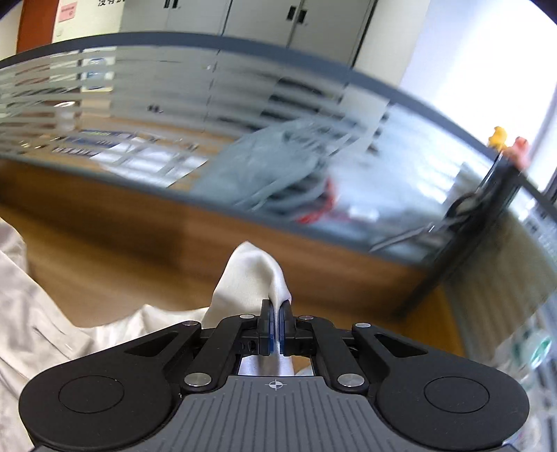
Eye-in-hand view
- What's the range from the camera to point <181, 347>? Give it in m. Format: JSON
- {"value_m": 0.071}
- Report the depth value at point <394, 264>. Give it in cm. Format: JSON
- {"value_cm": 35.4}
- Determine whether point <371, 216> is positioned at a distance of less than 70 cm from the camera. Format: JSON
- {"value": true}
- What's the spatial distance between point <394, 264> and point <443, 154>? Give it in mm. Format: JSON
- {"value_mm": 172}
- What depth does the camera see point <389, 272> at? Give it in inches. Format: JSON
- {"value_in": 14.3}
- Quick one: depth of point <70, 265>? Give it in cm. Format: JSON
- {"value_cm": 33.1}
